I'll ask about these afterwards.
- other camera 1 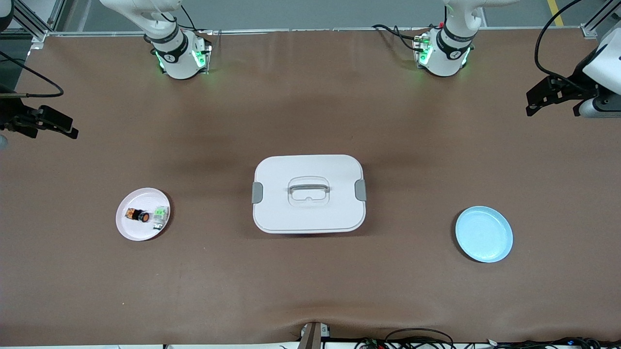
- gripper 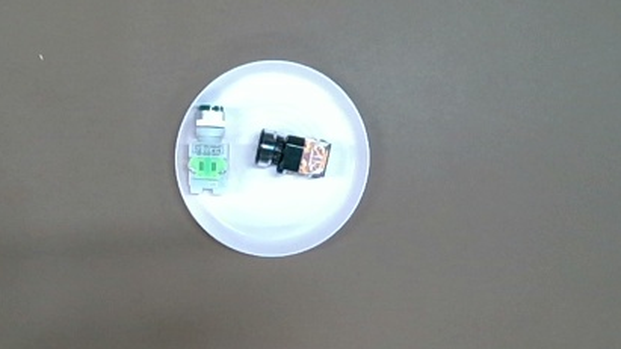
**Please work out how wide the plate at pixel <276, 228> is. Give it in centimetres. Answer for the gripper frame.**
Around 18.8 centimetres

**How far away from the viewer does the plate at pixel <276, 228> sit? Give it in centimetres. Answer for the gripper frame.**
Around 58.3 centimetres

